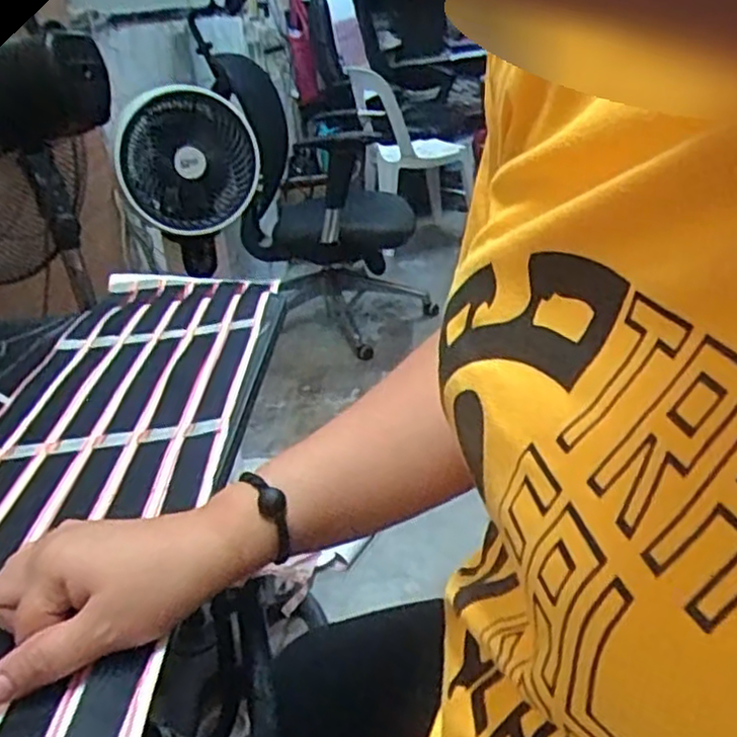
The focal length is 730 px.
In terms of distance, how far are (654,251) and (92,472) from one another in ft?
1.45

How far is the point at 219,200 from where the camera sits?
131.6 cm

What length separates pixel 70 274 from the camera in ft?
3.18

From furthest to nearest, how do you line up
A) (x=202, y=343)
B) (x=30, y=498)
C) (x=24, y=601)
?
(x=202, y=343) → (x=30, y=498) → (x=24, y=601)

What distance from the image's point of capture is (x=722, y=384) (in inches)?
6.29

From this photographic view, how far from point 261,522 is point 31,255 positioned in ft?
2.98

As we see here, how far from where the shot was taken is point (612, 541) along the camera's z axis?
0.17 meters

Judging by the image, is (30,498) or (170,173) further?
(170,173)

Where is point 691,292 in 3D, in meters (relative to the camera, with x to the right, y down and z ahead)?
(0.077, -0.018, 0.174)

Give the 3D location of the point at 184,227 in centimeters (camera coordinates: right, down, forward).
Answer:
(-32.3, -24.8, 128.3)

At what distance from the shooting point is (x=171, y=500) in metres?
0.48

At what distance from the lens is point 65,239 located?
0.95 m

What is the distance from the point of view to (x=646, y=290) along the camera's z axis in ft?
0.62

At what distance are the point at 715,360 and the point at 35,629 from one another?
318 millimetres

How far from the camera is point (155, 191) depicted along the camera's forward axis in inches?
50.14

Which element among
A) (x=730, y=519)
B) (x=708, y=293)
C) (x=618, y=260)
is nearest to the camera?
(x=730, y=519)

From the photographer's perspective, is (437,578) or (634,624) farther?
(437,578)

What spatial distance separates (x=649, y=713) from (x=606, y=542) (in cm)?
3.6

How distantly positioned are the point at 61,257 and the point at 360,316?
1525mm

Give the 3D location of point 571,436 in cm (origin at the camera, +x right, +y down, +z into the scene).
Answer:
(5.4, 1.8, 19.5)

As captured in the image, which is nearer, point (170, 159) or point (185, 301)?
point (185, 301)

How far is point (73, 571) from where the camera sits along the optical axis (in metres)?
0.34

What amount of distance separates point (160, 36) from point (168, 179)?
1187 mm
